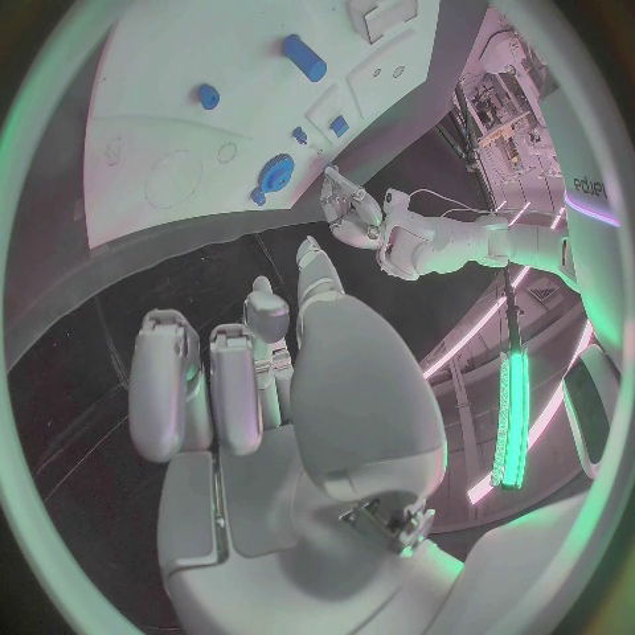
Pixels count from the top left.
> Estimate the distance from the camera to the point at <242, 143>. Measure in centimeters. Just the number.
15.8
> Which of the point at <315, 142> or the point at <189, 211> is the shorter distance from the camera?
point at <189, 211>
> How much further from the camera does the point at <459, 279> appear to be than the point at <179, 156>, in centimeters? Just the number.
92.4
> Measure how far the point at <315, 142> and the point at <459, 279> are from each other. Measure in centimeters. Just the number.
134.7
